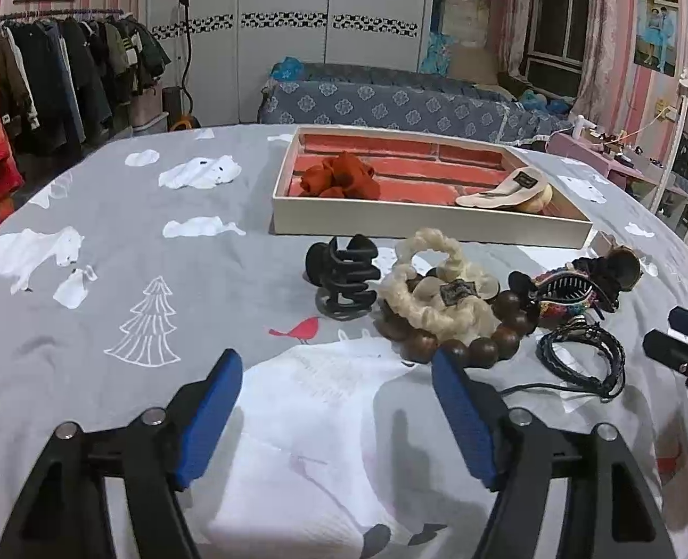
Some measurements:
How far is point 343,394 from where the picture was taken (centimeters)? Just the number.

16.1

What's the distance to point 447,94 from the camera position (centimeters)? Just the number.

146.6

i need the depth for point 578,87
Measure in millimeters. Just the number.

1999

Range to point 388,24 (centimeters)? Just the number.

262.6

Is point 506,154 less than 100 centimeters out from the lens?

yes

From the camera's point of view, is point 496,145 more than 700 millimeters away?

no

